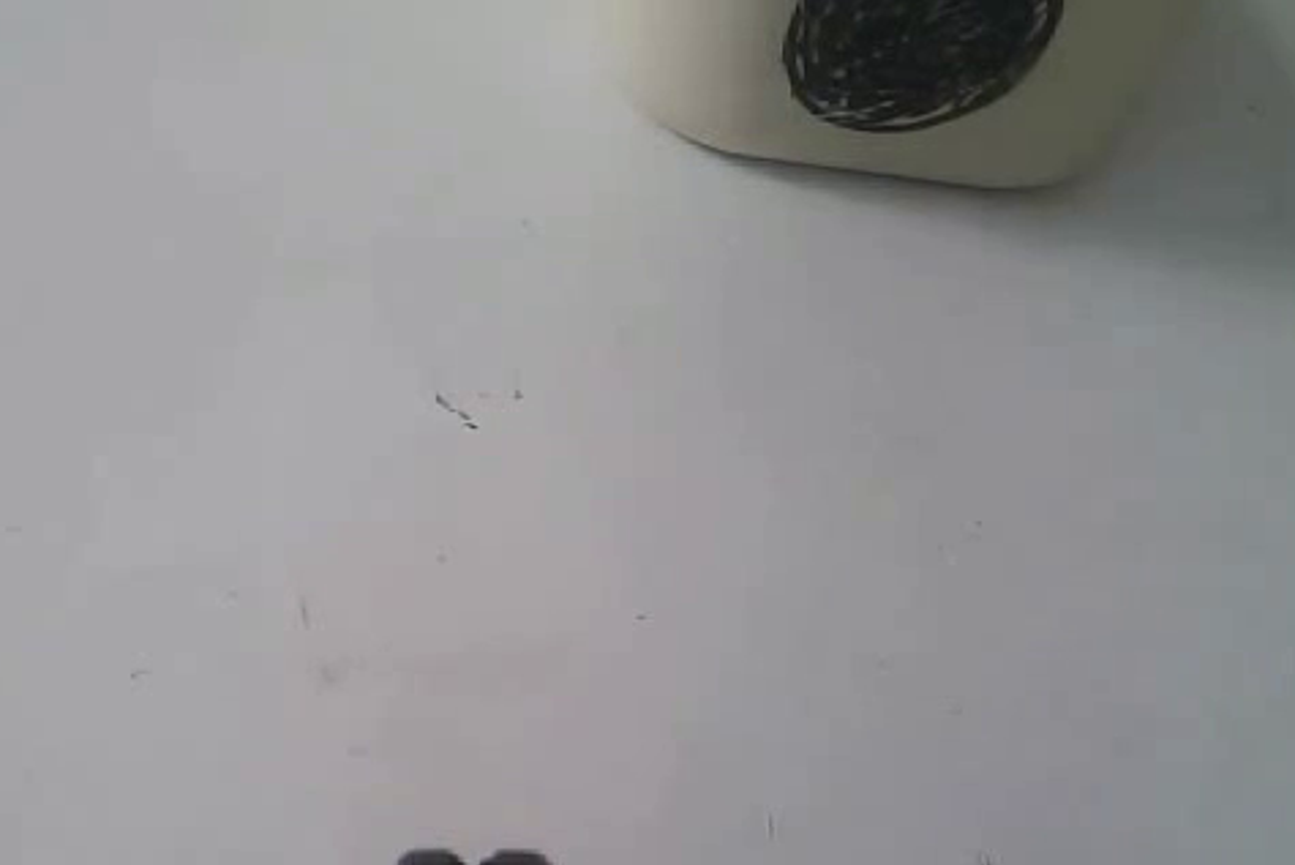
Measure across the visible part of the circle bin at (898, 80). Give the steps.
Real size: about 13.8 cm
Edge pixels: (631, 92), (1138, 92)
Apparent size = 1138 - 631 = 507 px
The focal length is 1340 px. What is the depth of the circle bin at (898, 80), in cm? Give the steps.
Depth = focal length * real size / apparent size = 1340 * 13.8 / 507 = 36.5 cm
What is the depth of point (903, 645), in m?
0.291
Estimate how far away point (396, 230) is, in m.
0.357
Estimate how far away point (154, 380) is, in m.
0.311
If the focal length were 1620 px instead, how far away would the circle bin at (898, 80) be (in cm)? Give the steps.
Depth = focal length * real size / apparent size = 1620 * 13.8 / 507 = 44.1 cm
